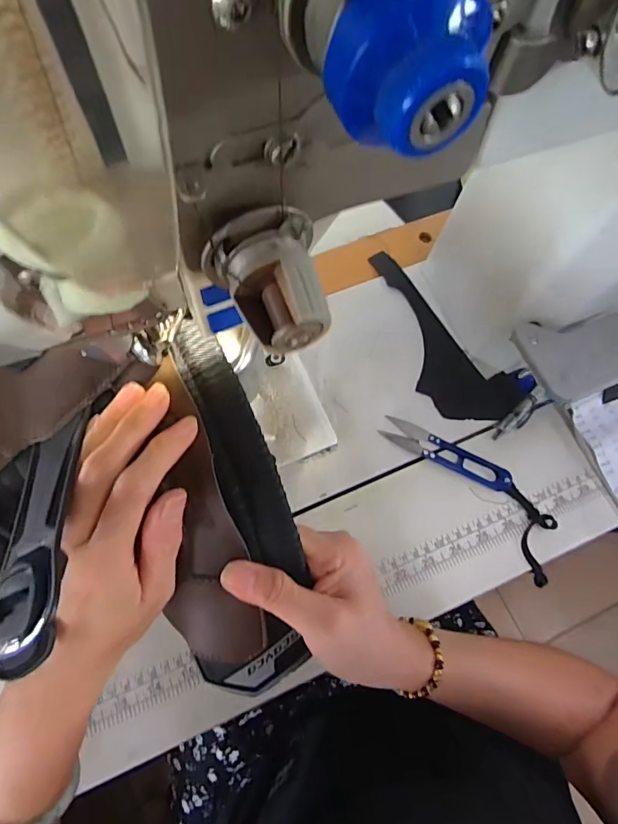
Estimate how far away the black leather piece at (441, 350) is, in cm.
46.2
